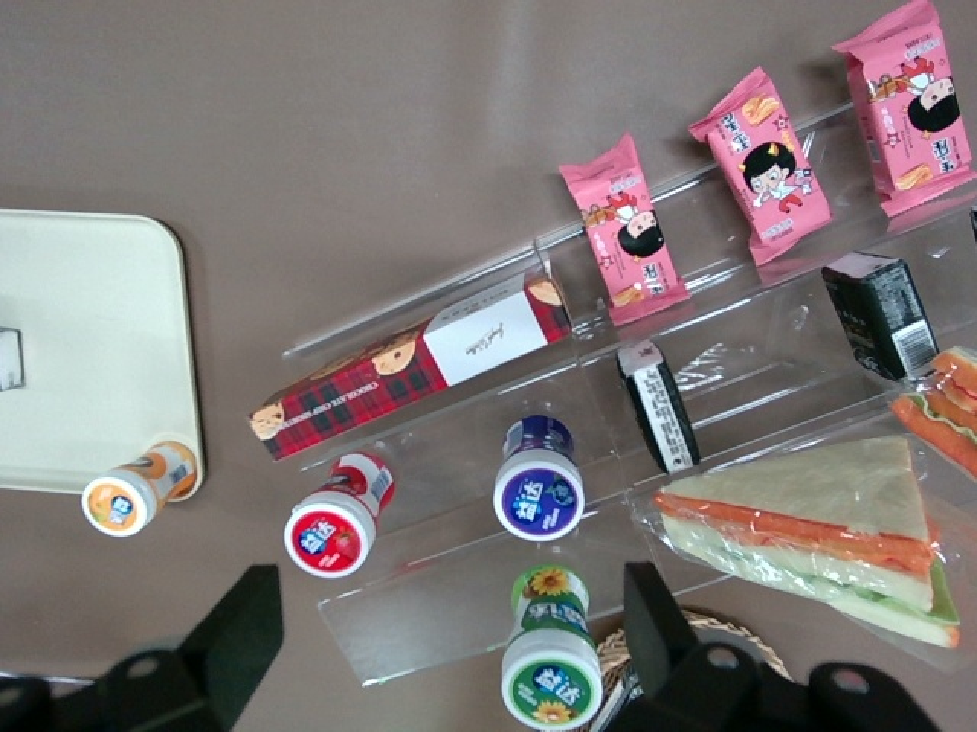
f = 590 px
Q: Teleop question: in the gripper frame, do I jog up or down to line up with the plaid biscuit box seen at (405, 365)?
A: up
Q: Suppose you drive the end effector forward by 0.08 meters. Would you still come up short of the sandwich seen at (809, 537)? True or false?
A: true
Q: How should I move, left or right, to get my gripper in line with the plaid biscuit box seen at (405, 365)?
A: left
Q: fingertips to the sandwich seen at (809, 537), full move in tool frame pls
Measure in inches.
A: right by 7 inches / down by 2 inches / forward by 5 inches
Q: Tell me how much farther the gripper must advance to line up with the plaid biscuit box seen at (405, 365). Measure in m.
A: 0.25 meters
